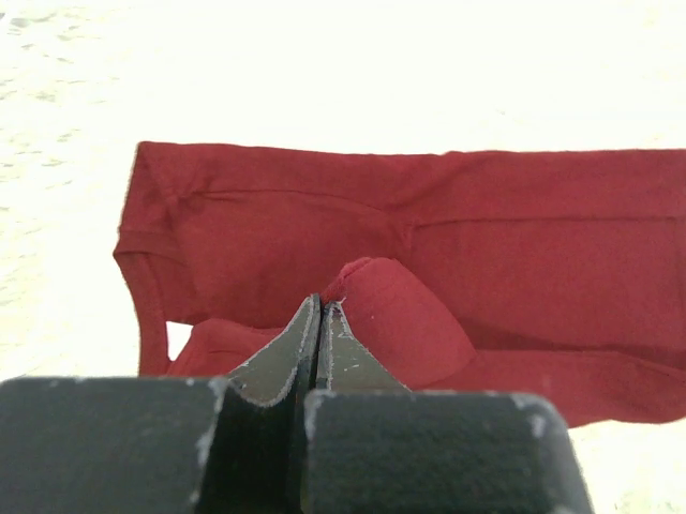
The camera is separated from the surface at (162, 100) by 14.9 inches.
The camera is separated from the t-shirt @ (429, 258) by 16.4 inches.
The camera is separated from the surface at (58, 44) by 14.3 inches.
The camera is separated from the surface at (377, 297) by 10.2 inches.
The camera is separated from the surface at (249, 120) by 15.5 inches.
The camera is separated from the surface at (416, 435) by 1.2 inches.
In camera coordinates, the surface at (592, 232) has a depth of 18.4 inches.
